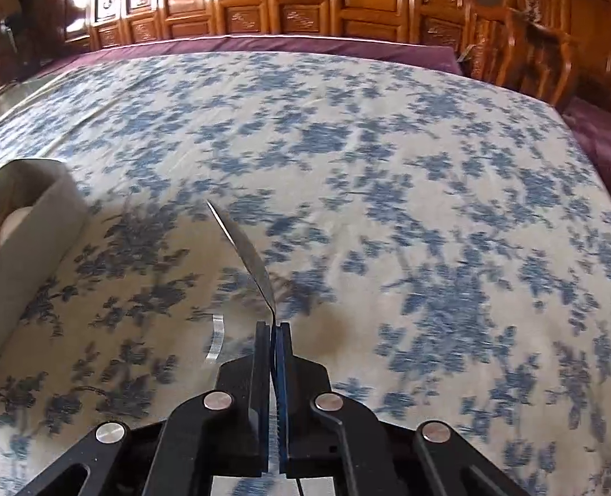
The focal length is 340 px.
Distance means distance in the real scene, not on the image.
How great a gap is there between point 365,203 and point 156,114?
296 millimetres

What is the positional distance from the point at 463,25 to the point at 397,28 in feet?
0.748

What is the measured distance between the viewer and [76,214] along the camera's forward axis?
0.772 feet

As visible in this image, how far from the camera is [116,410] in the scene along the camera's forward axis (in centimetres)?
15.4

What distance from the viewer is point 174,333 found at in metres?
0.189

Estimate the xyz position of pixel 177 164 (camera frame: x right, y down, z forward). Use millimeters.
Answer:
(-121, -80, 304)

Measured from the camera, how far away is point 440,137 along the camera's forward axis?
0.336 metres

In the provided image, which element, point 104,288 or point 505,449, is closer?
point 505,449

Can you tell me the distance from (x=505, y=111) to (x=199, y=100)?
425mm

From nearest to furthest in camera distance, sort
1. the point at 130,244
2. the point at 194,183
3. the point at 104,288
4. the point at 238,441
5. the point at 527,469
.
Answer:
the point at 238,441 < the point at 527,469 < the point at 104,288 < the point at 130,244 < the point at 194,183

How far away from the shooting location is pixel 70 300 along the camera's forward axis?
201 mm

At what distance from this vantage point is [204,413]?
7.2 cm

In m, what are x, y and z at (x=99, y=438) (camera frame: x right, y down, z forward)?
(-0.045, 0.043, 0.057)

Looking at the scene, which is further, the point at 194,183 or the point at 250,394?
the point at 194,183

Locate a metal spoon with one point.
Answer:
(244, 253)

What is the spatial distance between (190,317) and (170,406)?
5.7cm

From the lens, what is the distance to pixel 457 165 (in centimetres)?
30.3

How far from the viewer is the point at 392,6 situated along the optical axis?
899 millimetres
